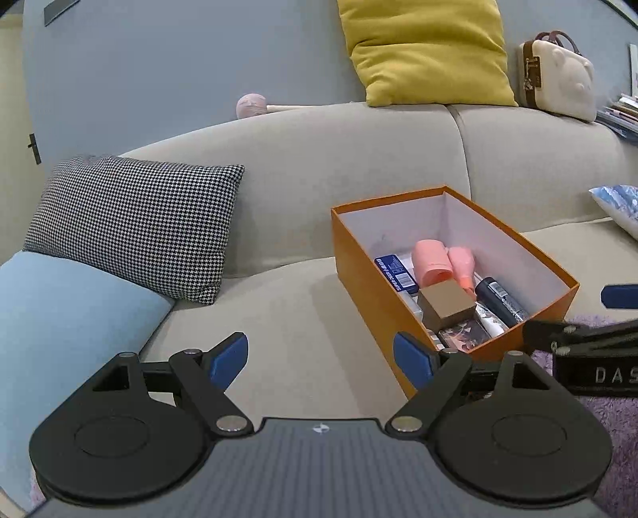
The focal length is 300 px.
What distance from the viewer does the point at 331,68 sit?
0.576 m

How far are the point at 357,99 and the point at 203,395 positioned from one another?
701 mm

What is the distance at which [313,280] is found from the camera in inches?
19.06

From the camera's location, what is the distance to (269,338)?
1.259ft

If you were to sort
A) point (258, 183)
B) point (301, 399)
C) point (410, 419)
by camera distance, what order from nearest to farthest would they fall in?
point (410, 419) < point (301, 399) < point (258, 183)

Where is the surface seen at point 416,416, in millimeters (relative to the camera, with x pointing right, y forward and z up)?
(22, 62, -36)

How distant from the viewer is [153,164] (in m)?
0.438

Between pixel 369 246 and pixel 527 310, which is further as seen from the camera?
pixel 369 246

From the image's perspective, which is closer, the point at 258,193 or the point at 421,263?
the point at 421,263

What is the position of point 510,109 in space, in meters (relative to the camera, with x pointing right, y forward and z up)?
(0.442, 0.524, 0.369)

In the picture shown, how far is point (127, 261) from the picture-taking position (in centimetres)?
41.6

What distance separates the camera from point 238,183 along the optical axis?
484mm

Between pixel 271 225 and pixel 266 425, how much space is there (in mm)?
485

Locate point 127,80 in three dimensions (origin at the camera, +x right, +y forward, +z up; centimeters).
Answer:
(-50.8, 52.5, 47.9)

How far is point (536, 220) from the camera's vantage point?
539 mm

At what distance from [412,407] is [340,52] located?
0.723m

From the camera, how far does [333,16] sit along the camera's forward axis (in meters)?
0.507

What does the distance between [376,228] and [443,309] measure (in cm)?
17.5

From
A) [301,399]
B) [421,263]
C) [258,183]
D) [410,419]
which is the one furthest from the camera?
[258,183]

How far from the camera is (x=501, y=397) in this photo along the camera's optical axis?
2.44 inches

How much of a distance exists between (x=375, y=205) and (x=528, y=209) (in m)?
0.400

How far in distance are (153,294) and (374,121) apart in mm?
501
